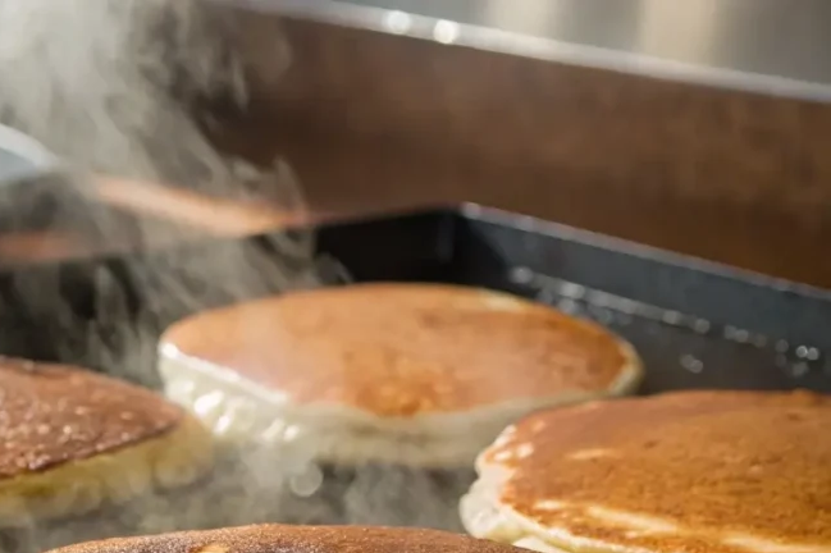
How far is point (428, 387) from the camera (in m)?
0.596
